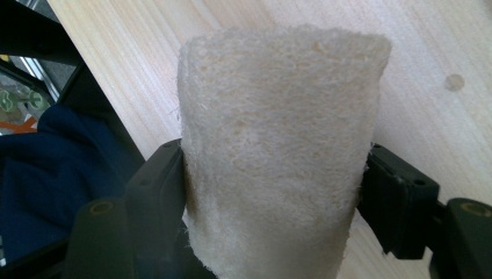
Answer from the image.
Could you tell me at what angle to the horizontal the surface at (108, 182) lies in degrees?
28
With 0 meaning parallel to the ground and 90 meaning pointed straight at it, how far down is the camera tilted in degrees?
67
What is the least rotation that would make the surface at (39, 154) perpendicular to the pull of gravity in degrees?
14
